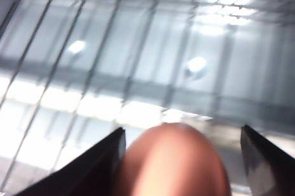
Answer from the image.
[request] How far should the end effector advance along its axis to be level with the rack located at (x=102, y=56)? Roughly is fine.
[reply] 13 centimeters.
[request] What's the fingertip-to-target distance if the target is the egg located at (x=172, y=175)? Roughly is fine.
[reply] 3 centimeters.
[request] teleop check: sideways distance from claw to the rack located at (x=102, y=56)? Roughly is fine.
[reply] Left 7 centimeters.
